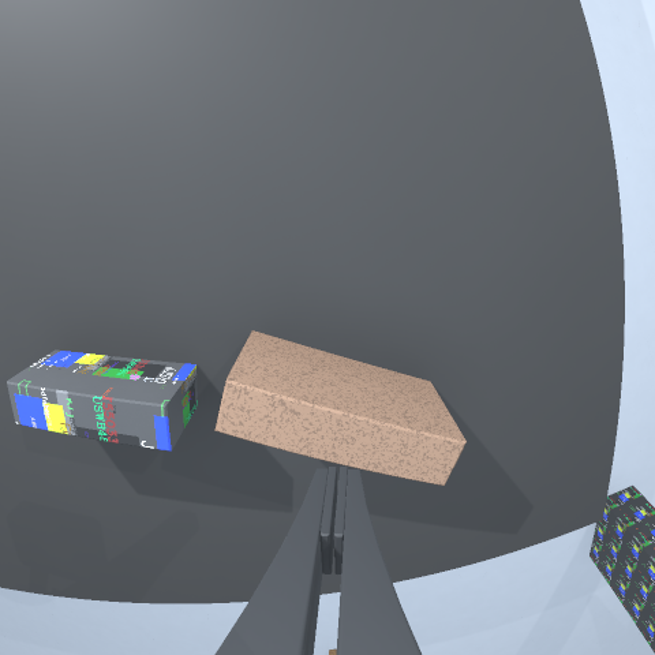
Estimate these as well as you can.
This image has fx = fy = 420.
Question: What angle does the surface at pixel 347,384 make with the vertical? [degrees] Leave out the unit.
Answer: 0

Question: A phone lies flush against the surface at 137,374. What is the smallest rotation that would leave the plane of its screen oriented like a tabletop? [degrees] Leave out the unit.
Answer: 90

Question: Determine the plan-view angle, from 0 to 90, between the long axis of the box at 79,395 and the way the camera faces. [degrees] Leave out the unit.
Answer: 83

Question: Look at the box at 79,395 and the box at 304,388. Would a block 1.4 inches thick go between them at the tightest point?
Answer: no

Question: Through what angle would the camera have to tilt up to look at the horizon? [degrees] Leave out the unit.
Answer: 74

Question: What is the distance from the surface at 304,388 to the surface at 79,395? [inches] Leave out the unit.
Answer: 3.7

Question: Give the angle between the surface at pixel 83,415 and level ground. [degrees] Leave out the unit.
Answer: 0

